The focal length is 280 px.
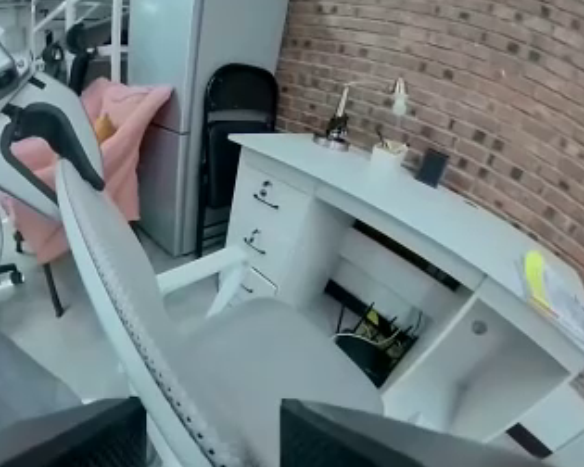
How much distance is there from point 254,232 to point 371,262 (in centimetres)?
54.6

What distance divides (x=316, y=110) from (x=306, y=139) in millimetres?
294

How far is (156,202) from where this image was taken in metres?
1.291

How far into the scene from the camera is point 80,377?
0.711 metres

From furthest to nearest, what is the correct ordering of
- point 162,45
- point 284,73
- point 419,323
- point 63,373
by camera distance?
point 284,73 → point 419,323 → point 162,45 → point 63,373

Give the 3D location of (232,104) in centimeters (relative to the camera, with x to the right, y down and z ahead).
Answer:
(-23.5, -56.3, 116.0)

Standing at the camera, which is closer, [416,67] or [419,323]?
[416,67]

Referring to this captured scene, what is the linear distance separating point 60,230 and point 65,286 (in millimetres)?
359

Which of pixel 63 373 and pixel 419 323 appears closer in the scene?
pixel 63 373

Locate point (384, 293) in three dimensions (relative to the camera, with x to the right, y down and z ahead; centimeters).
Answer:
(42.9, 26.6, 128.5)

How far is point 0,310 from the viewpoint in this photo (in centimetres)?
75.2

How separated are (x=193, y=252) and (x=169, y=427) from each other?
4.784ft

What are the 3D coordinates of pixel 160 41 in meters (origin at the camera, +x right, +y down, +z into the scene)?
(-0.490, -0.812, 0.966)

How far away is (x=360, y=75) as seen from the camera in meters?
1.189

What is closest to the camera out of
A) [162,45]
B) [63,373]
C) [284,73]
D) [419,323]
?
[63,373]

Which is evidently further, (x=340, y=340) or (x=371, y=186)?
(x=340, y=340)

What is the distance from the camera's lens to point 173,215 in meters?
1.248

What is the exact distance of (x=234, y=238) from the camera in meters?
1.117

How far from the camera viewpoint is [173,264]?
132.8 cm

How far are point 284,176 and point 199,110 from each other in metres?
0.510

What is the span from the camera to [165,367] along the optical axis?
0.084 metres

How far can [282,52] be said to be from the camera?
1.356 meters

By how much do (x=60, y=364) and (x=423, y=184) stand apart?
1475 millimetres
